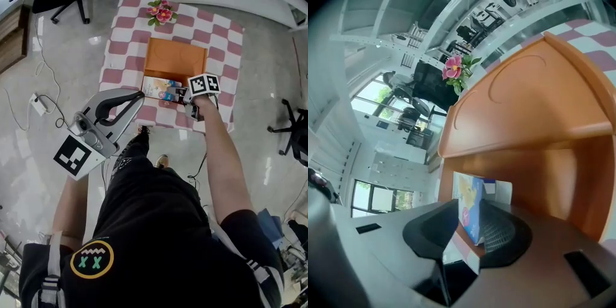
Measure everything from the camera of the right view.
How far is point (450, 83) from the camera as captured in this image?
225 millimetres

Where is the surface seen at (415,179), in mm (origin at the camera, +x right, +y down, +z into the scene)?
(-1448, 782, 2647)

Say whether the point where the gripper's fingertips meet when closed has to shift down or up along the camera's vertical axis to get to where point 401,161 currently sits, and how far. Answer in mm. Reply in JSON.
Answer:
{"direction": "down", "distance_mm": 193}

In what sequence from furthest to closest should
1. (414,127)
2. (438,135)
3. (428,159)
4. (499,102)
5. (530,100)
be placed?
(414,127) > (428,159) > (438,135) > (499,102) > (530,100)

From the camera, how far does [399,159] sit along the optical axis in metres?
2.554

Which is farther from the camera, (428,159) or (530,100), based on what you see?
(428,159)

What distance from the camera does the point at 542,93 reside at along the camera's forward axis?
0.050 m

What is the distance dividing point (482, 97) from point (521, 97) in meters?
0.070

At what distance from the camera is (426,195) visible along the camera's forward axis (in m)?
2.716

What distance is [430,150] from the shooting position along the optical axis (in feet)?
9.052

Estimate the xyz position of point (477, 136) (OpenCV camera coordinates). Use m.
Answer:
(0.020, -0.022, 0.112)

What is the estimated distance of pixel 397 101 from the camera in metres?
3.481

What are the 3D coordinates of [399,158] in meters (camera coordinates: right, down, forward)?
(-1.939, 0.138, 2.561)

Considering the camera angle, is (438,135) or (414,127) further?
(414,127)

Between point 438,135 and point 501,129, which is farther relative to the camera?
point 438,135

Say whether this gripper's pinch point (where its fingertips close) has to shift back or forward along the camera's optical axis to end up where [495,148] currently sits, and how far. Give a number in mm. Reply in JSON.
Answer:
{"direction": "back", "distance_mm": 20}

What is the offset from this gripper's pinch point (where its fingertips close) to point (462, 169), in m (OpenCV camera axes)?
(-0.005, -0.015, 0.109)

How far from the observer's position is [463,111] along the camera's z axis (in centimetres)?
16.9

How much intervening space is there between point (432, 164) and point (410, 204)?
1565 mm

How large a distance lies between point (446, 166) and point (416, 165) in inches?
117.31

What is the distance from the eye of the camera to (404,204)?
8.275 feet

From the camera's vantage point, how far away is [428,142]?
3.230 meters

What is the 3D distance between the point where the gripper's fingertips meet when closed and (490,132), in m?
0.081

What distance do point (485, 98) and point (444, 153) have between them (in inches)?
4.98

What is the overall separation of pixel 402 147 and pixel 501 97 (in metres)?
3.338

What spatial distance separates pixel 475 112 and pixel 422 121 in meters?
4.158

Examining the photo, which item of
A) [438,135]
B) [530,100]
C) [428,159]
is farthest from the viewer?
[428,159]
